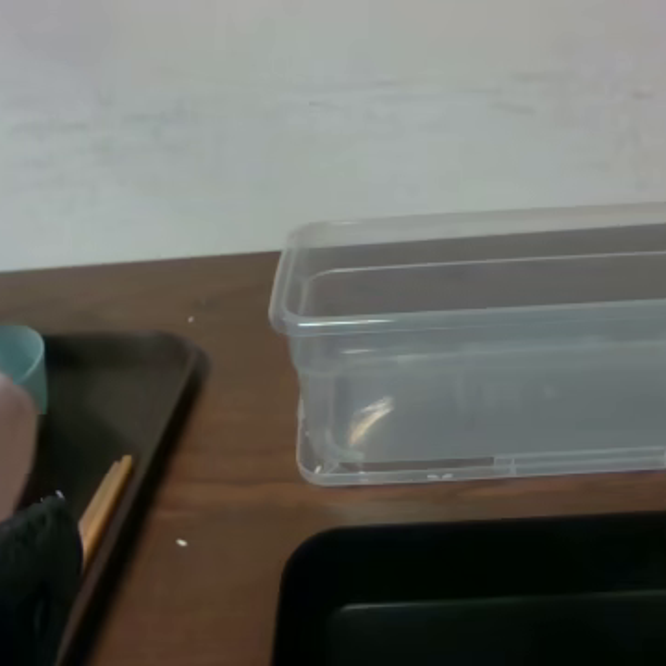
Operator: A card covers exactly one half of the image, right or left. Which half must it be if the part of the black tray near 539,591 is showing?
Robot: left
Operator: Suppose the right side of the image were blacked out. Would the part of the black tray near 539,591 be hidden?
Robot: yes
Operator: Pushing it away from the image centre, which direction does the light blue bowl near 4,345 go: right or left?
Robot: left
